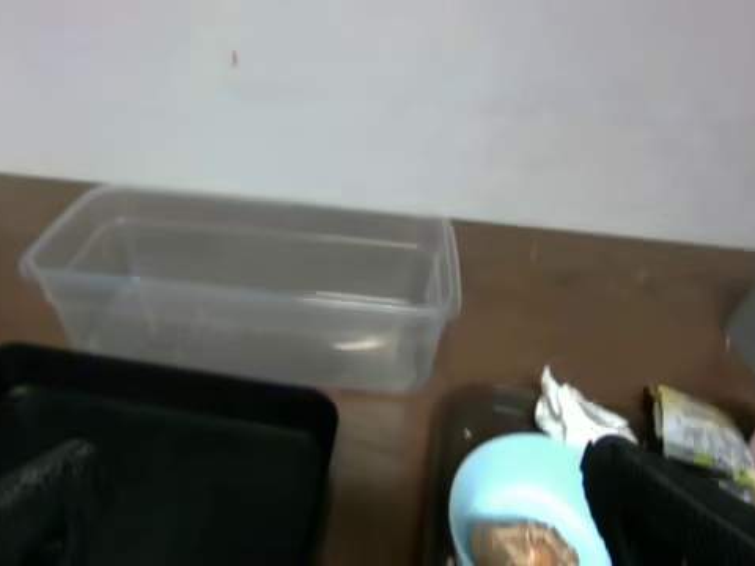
Is it true that the part of the small bowl at 518,481 is anywhere but the right half of the image?
no
To push the small bowl at 518,481 out of the shot without it ever being centred, should the camera turn left or right?
left
